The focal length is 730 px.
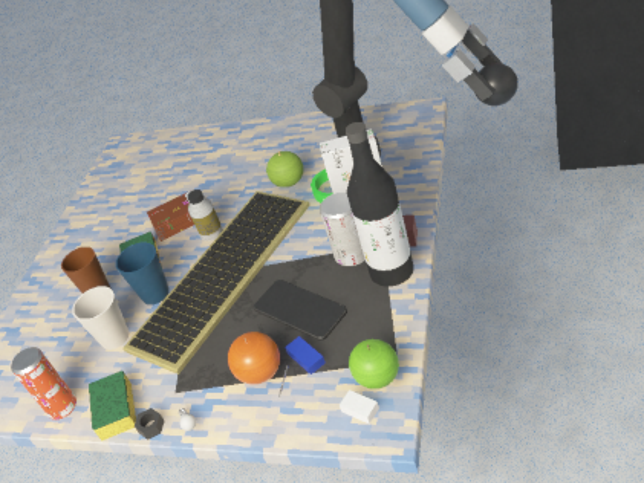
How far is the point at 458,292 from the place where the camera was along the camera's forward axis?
6.680 ft

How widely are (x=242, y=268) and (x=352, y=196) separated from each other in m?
0.30

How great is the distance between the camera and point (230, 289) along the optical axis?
130.5 centimetres

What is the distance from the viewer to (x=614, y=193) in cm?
217.2

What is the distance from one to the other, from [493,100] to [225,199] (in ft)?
2.02

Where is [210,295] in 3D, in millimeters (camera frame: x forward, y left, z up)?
(1304, 200, -97)

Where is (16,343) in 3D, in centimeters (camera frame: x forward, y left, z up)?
(135.9, 58.2, -19.5)

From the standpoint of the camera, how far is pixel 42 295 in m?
1.44

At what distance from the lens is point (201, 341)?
1.24m

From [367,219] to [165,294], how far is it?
1.432 ft

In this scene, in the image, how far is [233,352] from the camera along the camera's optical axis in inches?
44.35

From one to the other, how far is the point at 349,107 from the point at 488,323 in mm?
798

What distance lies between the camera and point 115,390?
3.834ft

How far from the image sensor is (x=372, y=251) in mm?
1196

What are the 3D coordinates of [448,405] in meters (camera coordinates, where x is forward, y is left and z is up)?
(1.791, -0.298, -0.389)

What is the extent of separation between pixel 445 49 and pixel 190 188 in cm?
68.8

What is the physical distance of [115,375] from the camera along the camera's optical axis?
119.3 centimetres
